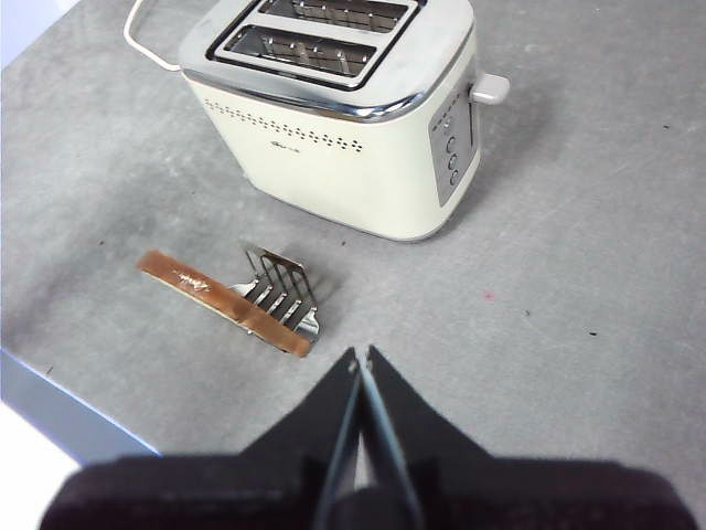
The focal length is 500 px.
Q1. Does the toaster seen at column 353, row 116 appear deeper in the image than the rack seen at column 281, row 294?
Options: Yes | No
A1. No

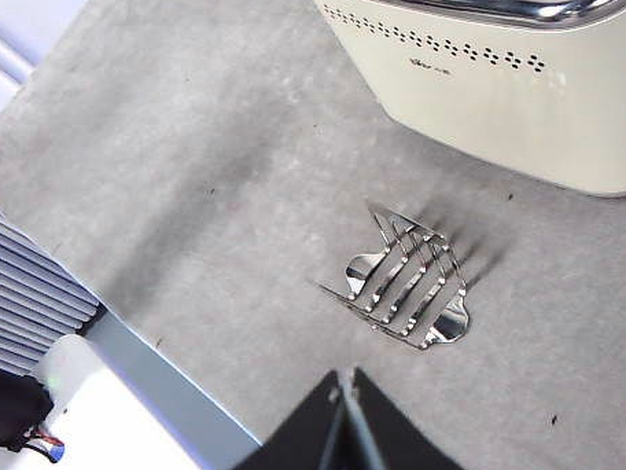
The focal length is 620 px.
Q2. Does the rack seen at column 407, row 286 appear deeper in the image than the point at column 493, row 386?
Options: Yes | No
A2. Yes

